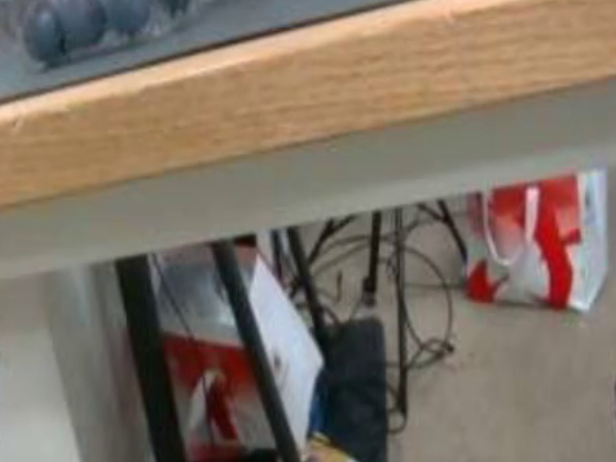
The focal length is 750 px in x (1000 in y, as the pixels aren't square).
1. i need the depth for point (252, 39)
25.8 centimetres
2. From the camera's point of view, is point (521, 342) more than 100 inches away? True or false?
False
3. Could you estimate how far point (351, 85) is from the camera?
22.7 centimetres
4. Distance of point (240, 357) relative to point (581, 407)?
67.5 centimetres
